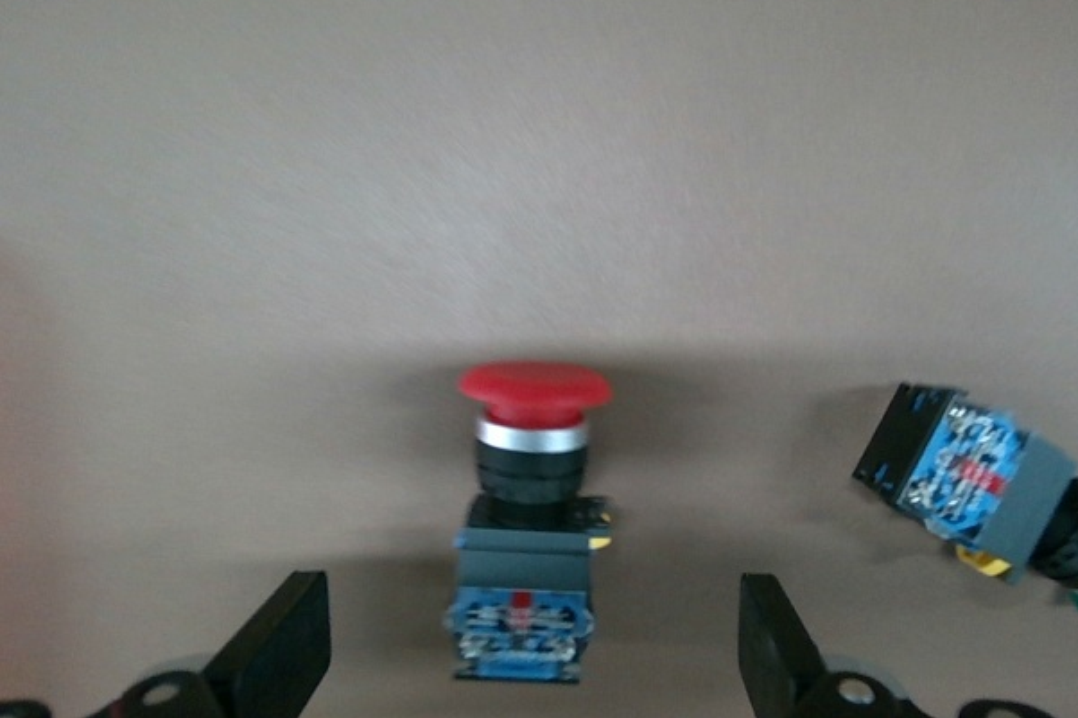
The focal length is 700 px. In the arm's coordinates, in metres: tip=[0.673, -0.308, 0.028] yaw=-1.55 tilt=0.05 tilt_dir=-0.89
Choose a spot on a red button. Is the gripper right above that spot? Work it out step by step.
Red button: pixel (524, 481)
Going straight down, the gripper lands at: (536, 575)
Offset right in the picture ≈ -0.003 m
Offset up in the picture ≈ 0.024 m
Picture right, in the arm's axes = (cos(yaw), sin(yaw)) = (cos(-1.55), sin(-1.55)) = (0.021, -1.000)
Picture up, in the arm's axes = (-sin(yaw), cos(yaw)) = (1.000, 0.021)
Move = offset right * picture right + offset up * picture up = -0.003 * (0.021, -1.000) + 0.024 * (1.000, 0.021) = (0.024, 0.004) m
New position = tip + move = (0.673, -0.308) + (0.024, 0.004) = (0.697, -0.304) m
Length of the move = sqrt(0.024^2 + 0.004^2) = 0.024 m
Lined up (within 0.02 m)? 0.024 >= 0.02, so no
